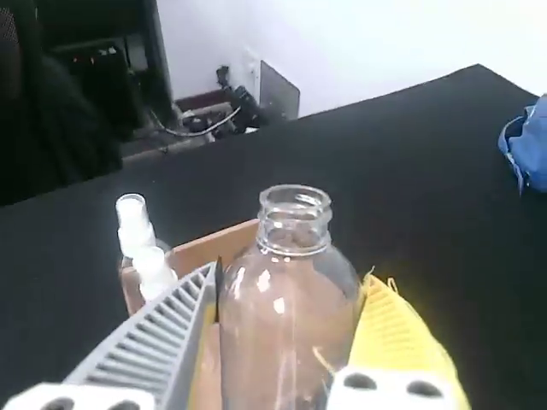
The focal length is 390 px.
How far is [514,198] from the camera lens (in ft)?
1.504

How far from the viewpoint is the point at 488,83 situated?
0.632 m

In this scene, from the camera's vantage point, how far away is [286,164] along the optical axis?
51.1 centimetres

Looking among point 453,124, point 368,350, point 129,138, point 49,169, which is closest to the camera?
point 368,350

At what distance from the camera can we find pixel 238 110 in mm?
1459

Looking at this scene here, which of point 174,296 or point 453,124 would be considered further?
point 453,124

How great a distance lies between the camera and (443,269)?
15.52 inches

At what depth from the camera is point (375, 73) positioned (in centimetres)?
86.5

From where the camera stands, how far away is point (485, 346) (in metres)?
0.336

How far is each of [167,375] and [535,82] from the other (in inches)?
27.66

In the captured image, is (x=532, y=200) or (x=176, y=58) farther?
(x=176, y=58)

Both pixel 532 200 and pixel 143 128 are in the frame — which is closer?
pixel 532 200

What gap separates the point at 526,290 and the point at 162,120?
4.473ft

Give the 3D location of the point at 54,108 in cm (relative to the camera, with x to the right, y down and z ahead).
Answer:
(-39.9, -17.3, 74.5)

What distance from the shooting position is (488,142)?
0.532 m

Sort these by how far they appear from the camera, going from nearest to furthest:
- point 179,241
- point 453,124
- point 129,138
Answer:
point 179,241 → point 453,124 → point 129,138

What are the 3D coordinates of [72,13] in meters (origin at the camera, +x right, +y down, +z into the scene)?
(-0.636, -0.622, 1.299)

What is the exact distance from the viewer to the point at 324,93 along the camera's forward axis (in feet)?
3.459

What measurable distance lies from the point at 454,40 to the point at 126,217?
672mm

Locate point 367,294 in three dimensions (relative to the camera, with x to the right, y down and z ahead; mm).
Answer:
(31, 28, 115)

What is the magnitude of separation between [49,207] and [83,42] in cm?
112.3

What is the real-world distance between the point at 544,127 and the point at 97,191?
0.497m

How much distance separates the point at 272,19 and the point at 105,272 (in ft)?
3.219
